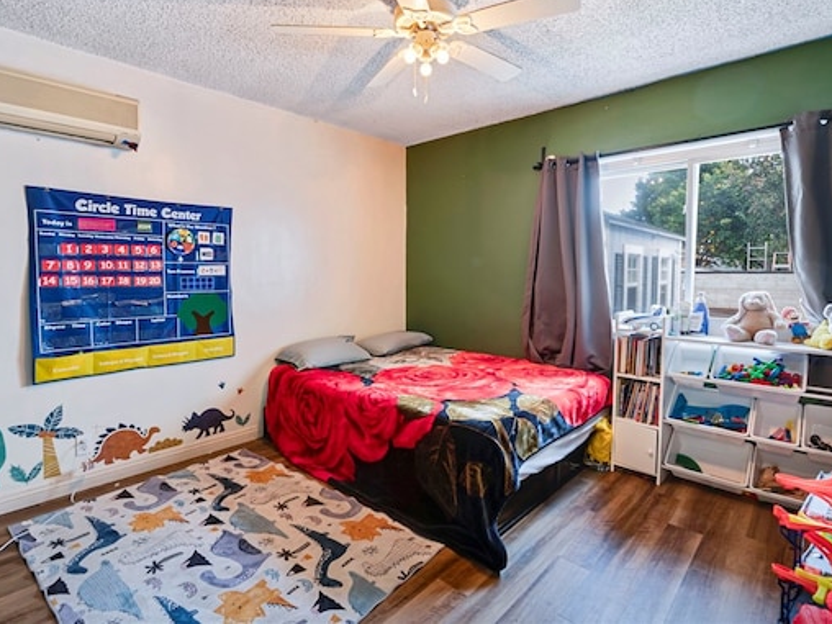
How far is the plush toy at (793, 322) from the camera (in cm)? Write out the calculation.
Opposite edges: (784, 307), (804, 341)
Actual size ≈ 21.0 cm
Apparent size = √((804 - 784)² + (341 - 307)²) = 39 px
Focal length ≈ 430 px
Distance from the camera = focal length × actual size / apparent size = 430 × 21.0 / 39 = 231.5 cm
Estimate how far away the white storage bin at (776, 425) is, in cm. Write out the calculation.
Opposite edges: (751, 423), (800, 422)
Actual size ≈ 26.6 cm
Apparent size = √((800 - 751)² + (423 - 422)²) = 49 px
Distance from the camera = focal length × actual size / apparent size = 430 × 26.6 / 49 = 233.4 cm
